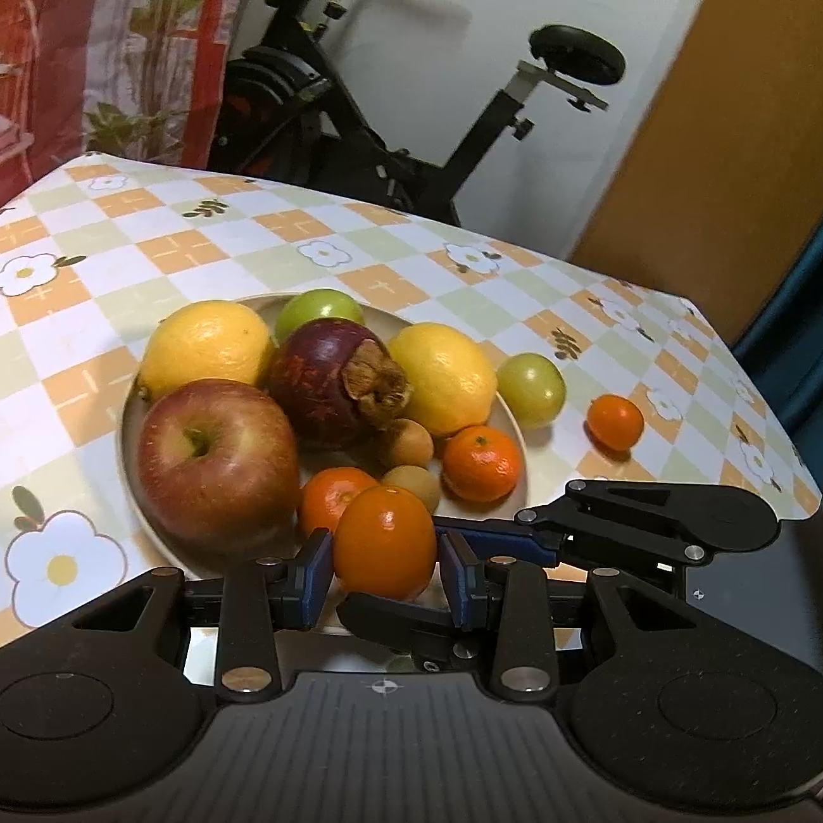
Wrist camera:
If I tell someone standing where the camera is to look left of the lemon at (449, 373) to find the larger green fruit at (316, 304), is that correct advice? yes
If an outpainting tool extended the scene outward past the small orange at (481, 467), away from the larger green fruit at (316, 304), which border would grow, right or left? right
